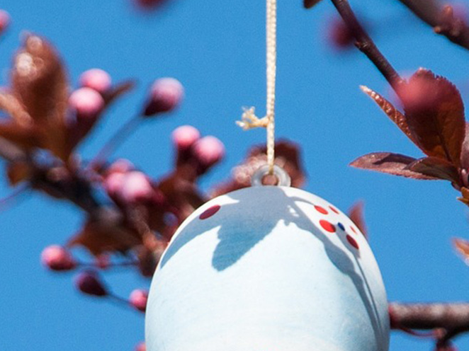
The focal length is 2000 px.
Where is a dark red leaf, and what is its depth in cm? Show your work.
Position in the image: (42, 92)
Edge pixels: (28, 35), (59, 158)
Size in the image = sqrt((59 - 28)^2 + (158 - 35)^2) = 127 px
True size: about 2.8 cm
Distance from the camera = focal length * true size / size in the image = 2000 * 2.8 / 127 = 44.1 cm
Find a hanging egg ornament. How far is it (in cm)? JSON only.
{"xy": [266, 341], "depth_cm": 36.7}
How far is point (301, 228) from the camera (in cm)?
38.0
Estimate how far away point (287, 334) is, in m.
0.37
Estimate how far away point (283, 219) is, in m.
0.38
